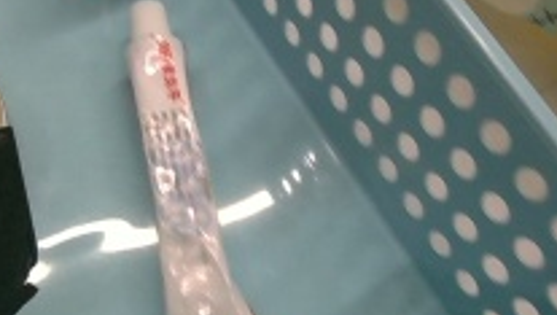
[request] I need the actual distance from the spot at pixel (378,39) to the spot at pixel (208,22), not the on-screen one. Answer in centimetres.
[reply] approximately 8.3 cm
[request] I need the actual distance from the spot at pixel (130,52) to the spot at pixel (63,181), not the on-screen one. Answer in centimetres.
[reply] approximately 4.9 cm
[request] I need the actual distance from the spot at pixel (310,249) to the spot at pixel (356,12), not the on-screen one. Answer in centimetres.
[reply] approximately 7.8 cm
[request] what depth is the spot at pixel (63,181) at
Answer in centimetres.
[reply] approximately 19.3 cm
